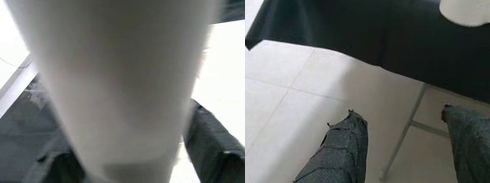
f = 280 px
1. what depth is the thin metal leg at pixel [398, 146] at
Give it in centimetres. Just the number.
90.8
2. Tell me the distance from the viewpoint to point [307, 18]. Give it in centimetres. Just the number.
40.9
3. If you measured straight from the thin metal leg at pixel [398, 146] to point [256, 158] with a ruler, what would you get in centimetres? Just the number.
44.1
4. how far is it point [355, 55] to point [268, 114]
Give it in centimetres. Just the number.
66.6
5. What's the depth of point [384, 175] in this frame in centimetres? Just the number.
85.5
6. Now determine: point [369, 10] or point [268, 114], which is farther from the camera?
point [268, 114]
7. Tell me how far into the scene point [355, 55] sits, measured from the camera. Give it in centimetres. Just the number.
41.4
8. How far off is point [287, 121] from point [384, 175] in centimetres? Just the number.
37.9
